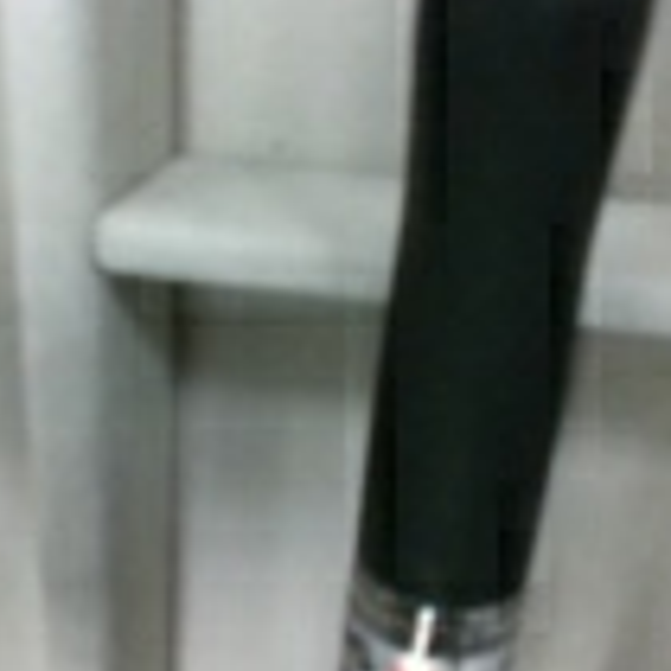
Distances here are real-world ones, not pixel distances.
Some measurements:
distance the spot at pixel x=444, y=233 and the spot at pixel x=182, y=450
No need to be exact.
about 2 inches
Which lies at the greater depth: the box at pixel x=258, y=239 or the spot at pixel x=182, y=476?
the spot at pixel x=182, y=476
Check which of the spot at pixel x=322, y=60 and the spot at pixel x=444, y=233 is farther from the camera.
the spot at pixel x=322, y=60
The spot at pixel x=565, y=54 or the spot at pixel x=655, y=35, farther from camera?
the spot at pixel x=655, y=35
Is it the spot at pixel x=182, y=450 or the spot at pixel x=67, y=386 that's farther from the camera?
the spot at pixel x=182, y=450
